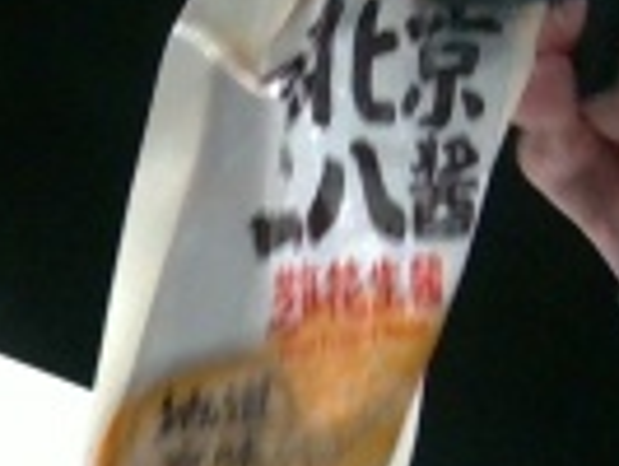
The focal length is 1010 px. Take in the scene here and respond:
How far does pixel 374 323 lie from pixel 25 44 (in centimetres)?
107.0

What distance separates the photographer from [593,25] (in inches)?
8.57

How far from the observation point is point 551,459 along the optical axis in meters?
0.971

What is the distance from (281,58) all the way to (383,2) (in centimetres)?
2.0

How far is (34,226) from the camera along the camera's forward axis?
1.188 m

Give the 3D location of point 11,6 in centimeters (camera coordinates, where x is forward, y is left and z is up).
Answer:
(114.7, 34.2, 26.0)

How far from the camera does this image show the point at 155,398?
13.6cm

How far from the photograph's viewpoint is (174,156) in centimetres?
13.1

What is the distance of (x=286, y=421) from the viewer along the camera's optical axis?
154 mm

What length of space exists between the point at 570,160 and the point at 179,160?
149mm

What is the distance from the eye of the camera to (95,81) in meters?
1.138

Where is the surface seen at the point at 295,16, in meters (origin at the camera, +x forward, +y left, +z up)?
(0.133, 0.003, 0.027)

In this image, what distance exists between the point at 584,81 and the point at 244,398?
0.116 metres

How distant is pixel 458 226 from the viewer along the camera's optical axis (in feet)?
0.560

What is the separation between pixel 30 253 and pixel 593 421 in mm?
651

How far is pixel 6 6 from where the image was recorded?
3.765 feet

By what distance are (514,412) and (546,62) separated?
776 mm

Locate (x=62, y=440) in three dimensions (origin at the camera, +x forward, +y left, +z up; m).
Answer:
(0.351, 0.089, -0.074)
